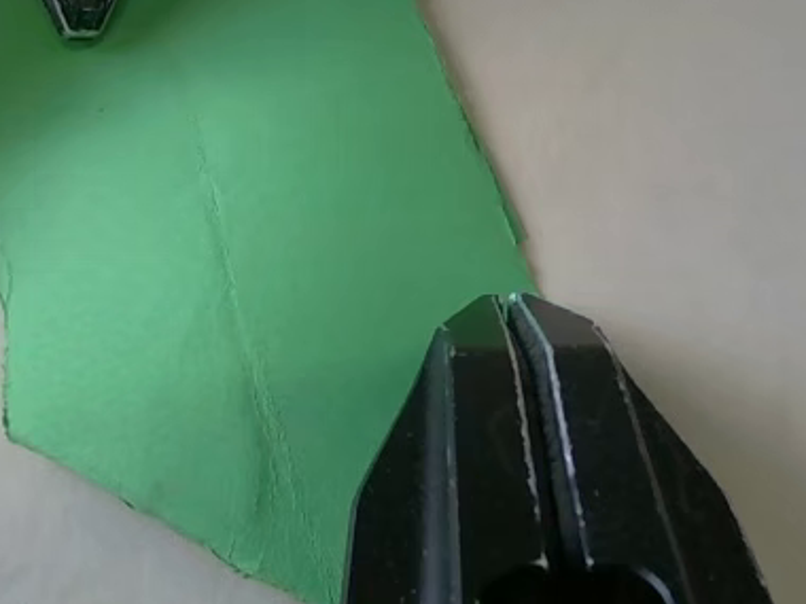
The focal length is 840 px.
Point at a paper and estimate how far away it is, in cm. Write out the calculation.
Position in the image: (244, 202)
Edges: (6, 315), (498, 194)
Size in pixels = √((498 - 6)² + (315 - 194)²) = 507 px
Actual size ≈ 6.9 cm
Depth = focal length · actual size / size in pixels = 840 · 6.9 / 507 = 11.4 cm
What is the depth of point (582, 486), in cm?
6.4
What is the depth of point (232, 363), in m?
0.101
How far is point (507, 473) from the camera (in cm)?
6.5
